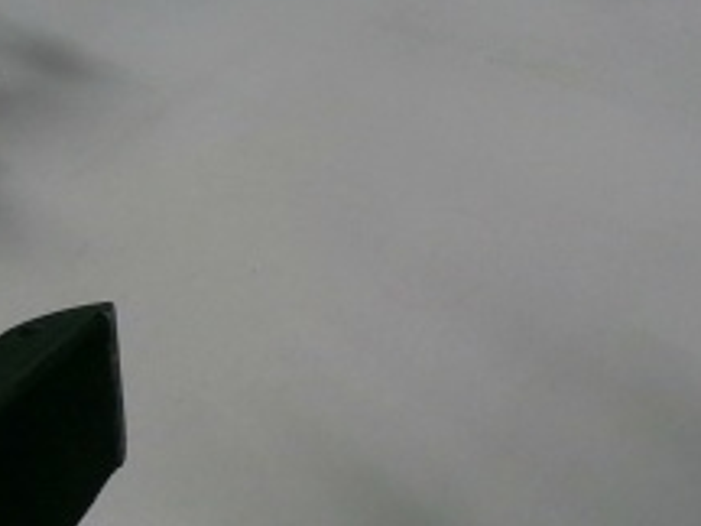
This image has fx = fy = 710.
Straight-line distance, the point at 176,511 to the point at 371,147? Report lengths in millimeters. Just the number.
Answer:
143
How far off is the point at 371,186 from whoever took this picture? Report lengths in millimeters. Just the number.
Answer:
249
Let me know the depth of the point at 647,358. Report lengths in millimeters. Just the number.
Answer:
178
How far is the point at 215,92 located from the point at 462,355? Report lengths in millimeters. Just the number.
Answer:
183
Tell me the distance from the viewpoint to the point at 462,355. Report lengths in millimeters. Just the number.
Answer:
194
Is the point at 176,511 at less than 460 mm from the camera?
Answer:
yes
